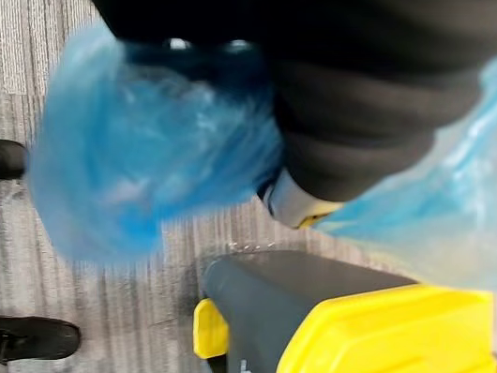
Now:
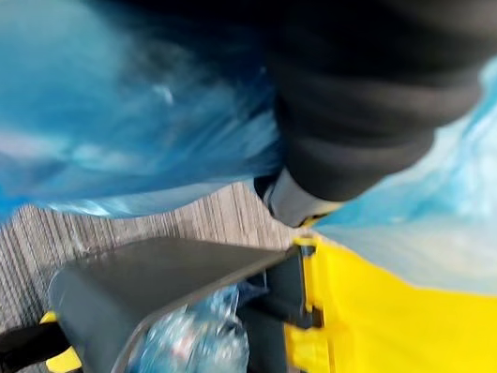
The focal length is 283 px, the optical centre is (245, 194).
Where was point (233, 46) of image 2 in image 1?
moved
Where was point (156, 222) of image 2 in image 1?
[289, 236]
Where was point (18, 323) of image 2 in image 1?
[180, 297]
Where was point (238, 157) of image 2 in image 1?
moved
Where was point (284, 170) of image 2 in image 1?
on the gripper
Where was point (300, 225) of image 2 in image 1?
on the gripper
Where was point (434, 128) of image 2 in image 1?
on the gripper
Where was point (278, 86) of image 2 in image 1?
on the gripper
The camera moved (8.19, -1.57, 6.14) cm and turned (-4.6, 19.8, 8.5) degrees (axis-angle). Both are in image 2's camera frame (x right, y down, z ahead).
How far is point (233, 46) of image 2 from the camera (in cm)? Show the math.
Same point in image 1: it moved, so can't triangulate
Depth ~ 7.5 cm
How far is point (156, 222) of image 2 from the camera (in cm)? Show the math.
Same point in image 1: (289, 236)
Lens distortion: small
Without the rotation = (289, 236) rotated by (4.6, -19.8, -8.5) degrees = (195, 213)
Parallax in x = 195 - 156 = 39 px
Pixels from centre = 195 - 245 = -50 px
Depth = (focal length * move right - pixels from centre * move ahead) / parallax = (283 * 8.19 - (-50) * 6.14) / 39 = (2317.77 - (-307)) / 39 = 2624.77 / 39 = 67.3 cm
